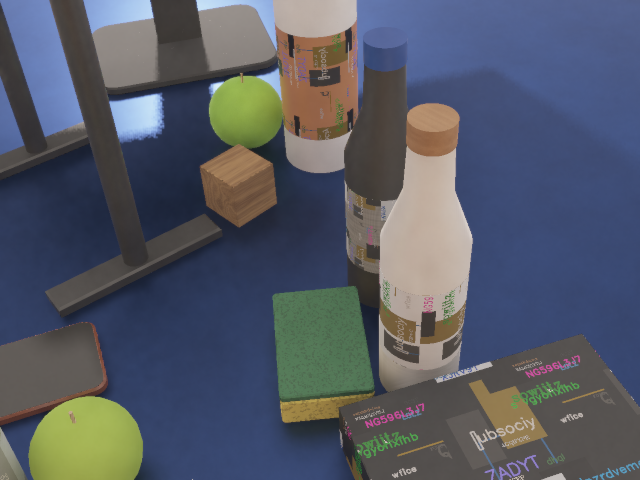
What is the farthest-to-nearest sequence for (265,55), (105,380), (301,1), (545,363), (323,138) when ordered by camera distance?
(265,55) → (323,138) → (301,1) → (105,380) → (545,363)

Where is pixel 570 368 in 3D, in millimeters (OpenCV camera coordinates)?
(173, 89, 553)

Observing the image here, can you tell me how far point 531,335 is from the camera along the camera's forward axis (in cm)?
63.5

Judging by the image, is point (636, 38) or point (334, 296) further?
point (636, 38)

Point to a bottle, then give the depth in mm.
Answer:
(424, 258), 496 mm

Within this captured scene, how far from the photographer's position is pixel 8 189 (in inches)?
31.90

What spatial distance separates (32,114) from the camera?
80.9cm

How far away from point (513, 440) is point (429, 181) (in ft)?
0.584

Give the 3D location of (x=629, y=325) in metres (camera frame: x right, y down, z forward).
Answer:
(0.248, 0.068, 0.639)

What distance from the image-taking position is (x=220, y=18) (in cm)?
105.3

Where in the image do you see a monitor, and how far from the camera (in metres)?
(182, 46), 1.000 metres

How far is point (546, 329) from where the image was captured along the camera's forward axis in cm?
63.9

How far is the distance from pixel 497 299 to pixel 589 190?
0.588 feet

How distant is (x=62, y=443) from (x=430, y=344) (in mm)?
248

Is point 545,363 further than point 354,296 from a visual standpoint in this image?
No

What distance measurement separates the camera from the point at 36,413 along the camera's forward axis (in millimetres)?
597

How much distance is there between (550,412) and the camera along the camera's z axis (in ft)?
1.726

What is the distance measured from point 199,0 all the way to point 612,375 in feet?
2.643

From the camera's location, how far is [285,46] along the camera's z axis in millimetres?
727
